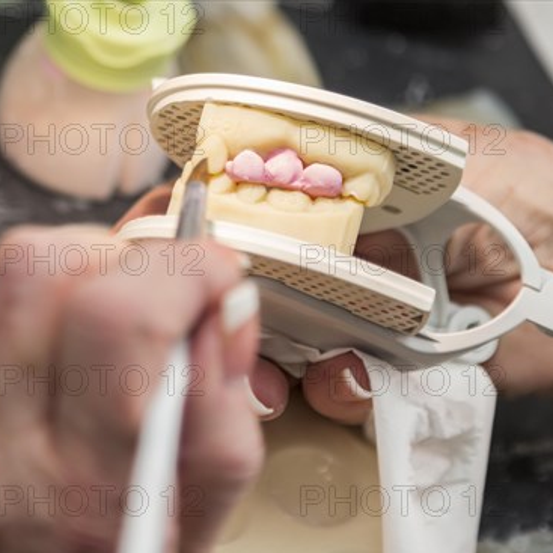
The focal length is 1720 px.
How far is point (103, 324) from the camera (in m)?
0.347
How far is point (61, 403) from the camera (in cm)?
36.0
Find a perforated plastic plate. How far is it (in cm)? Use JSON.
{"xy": [323, 107], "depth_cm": 46.0}
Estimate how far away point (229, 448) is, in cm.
36.3
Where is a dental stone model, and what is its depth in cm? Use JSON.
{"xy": [290, 175], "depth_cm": 46.3}
